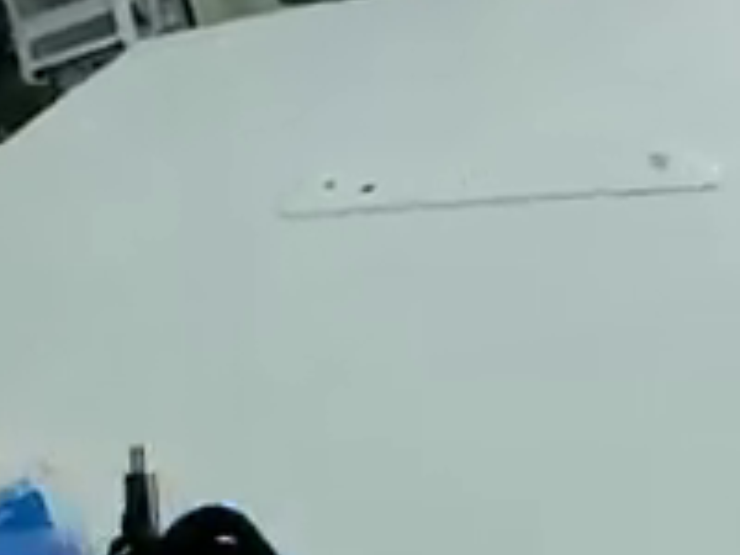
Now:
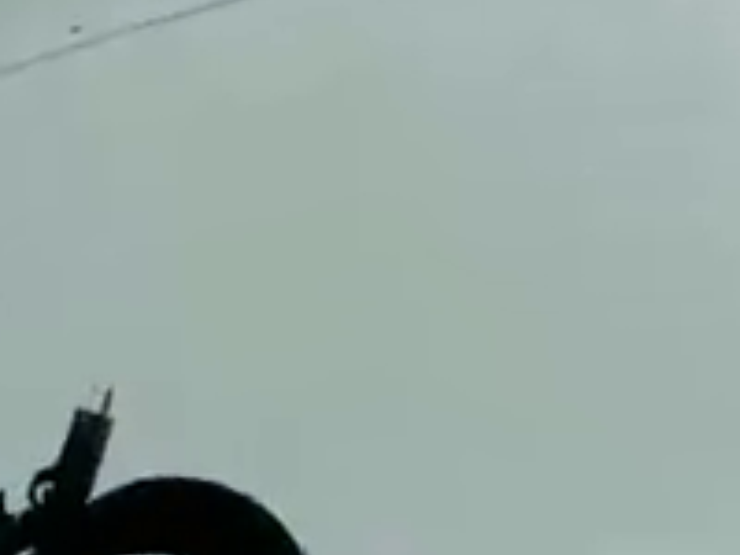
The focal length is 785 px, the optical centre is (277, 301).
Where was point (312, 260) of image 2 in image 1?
[669, 522]
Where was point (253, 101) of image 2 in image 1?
[584, 332]
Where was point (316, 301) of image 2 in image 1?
out of view
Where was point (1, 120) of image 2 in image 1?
[300, 279]
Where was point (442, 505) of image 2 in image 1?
out of view
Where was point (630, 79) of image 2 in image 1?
out of view
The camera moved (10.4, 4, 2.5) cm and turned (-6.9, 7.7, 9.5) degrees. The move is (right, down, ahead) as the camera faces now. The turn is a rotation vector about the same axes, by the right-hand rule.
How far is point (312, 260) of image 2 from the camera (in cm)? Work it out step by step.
In image 1: (669, 522)
Lens distortion: too large to triangulate
Depth by eye ≈ 25.0 cm
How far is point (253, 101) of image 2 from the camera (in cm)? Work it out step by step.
In image 1: (584, 332)
Lens distortion: too large to triangulate
Depth by eye ≈ 33.8 cm
